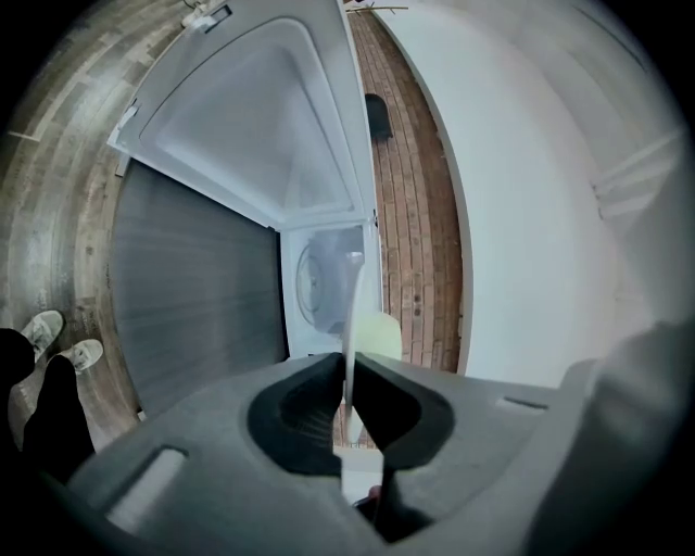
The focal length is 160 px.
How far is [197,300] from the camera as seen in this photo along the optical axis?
192 mm

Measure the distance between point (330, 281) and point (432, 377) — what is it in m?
0.56

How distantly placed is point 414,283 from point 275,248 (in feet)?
2.21

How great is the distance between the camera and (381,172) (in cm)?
82.0

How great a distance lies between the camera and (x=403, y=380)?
68mm

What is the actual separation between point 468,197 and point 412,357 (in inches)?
34.03

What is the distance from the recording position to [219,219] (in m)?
0.23

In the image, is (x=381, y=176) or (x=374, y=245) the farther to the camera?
(x=381, y=176)

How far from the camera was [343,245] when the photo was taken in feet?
2.01

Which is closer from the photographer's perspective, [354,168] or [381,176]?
[354,168]

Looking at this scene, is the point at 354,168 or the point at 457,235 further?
the point at 457,235

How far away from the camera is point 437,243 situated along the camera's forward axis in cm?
77.3

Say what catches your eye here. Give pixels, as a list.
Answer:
- white plate (351, 310)

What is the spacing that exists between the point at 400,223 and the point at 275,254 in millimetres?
655

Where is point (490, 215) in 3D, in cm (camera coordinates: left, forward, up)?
(-66.6, 59.7, 28.5)

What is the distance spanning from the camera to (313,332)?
1.336 feet

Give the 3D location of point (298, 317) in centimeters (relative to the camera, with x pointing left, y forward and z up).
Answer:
(12.5, 39.6, -10.4)

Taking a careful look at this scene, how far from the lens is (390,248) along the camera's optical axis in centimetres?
82.1
